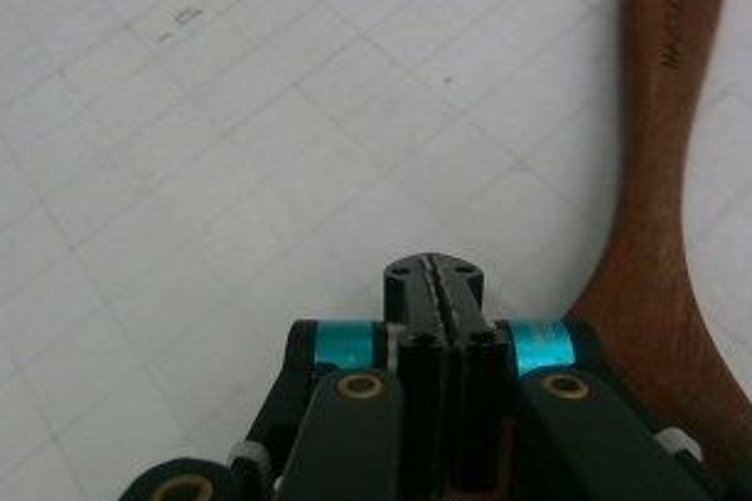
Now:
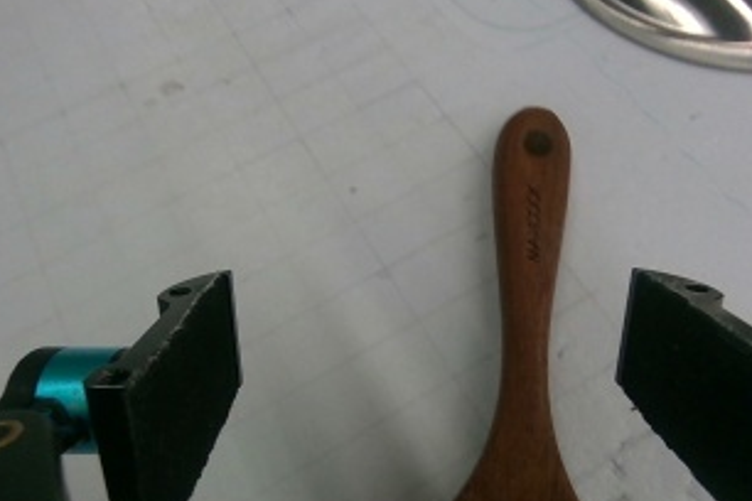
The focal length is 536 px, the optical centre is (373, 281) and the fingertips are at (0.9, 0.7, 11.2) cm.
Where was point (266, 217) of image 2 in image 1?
[346, 131]
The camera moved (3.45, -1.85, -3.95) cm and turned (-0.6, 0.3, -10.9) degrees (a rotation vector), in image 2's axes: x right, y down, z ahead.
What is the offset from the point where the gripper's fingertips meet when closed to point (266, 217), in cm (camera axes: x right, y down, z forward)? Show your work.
In image 1: (346, 131)
Lens distortion: small
Corrected for the turn = (346, 131) rotated by (0.6, -0.3, 10.9) degrees = (373, 122)
Shift in x = 373 − 266 = 107 px
Pixels from centre = 373 − 373 = 0 px
Depth = (focal length × move right − pixels from centre × move ahead) ÷ shift = (536 × 3.45 − 0 × (-3.95)) ÷ 107 = (1849.2 − 0) ÷ 107 = 1849.2 ÷ 107 = 17.3 cm
Right of the camera = (x − centre x) × depth ÷ focal length = (266 − 373) × 17.3 ÷ 536 = -3.5 cm
Down from the camera = (y − centre y) × depth ÷ focal length = (217 − 281) × 17.3 ÷ 536 = -2.1 cm
Offset = (right, down, depth) − fingertips = (-3.5, -2.1, 17.3) − (0.9, 0.7, 11.2) = (-4.4, -2.8, 6.1) cm
Would closing now pinch that exact spot? no
